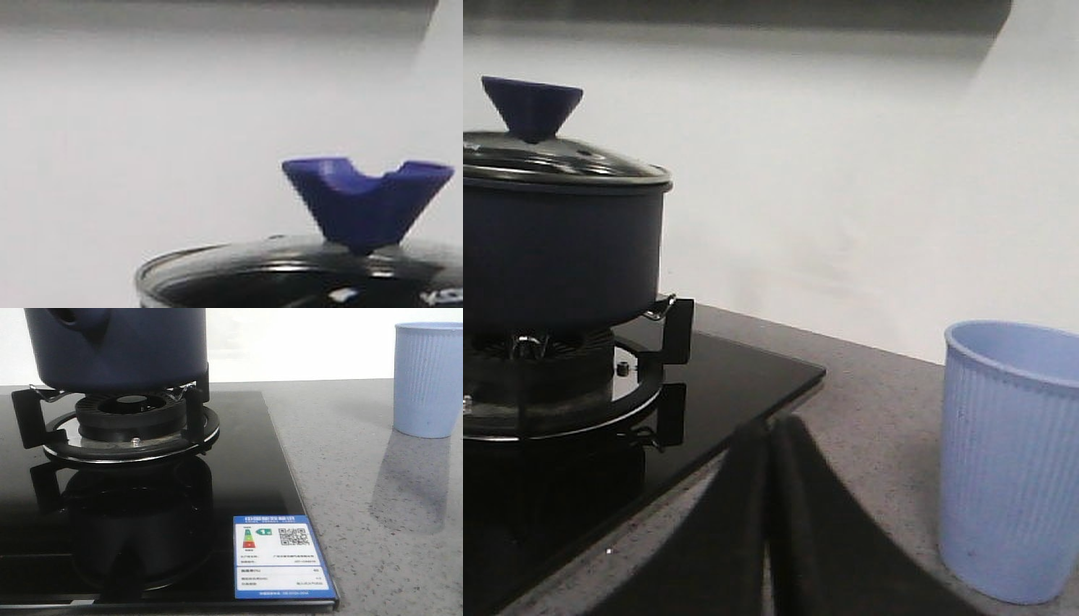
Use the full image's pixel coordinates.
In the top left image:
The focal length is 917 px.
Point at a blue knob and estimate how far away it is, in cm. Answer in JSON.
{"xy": [365, 196], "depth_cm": 31.5}
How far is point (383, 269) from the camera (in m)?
0.313
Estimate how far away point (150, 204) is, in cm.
58.5
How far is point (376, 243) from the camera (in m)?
0.328
